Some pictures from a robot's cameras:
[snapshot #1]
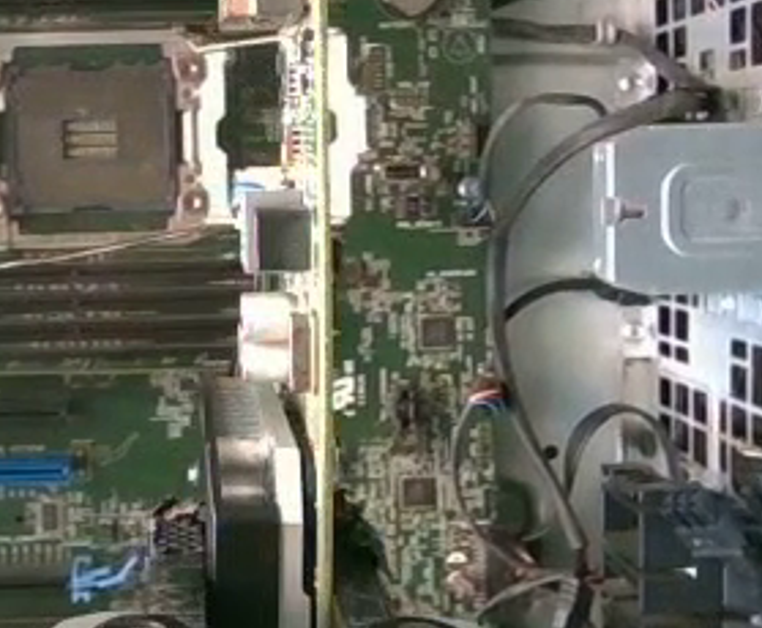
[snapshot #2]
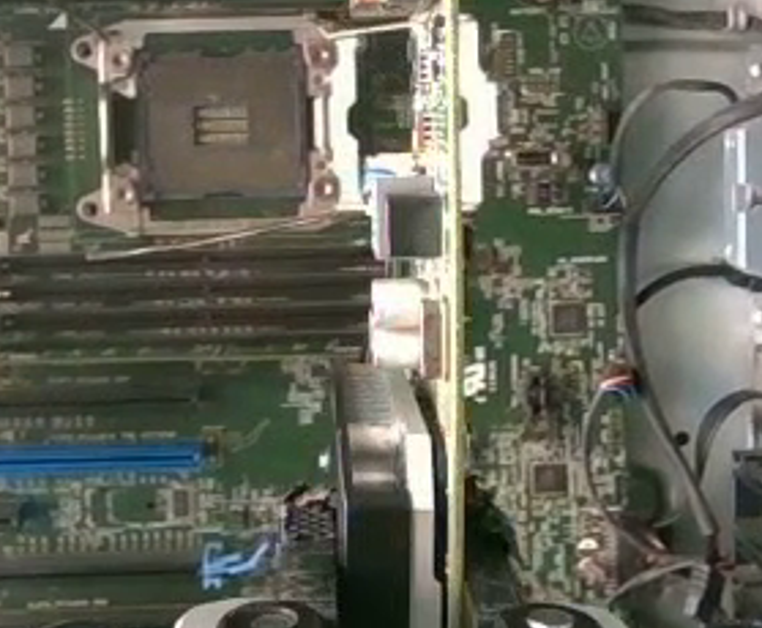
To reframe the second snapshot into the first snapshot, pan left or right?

right

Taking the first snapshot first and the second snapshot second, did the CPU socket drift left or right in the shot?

right

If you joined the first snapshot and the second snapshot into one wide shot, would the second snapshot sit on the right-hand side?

no

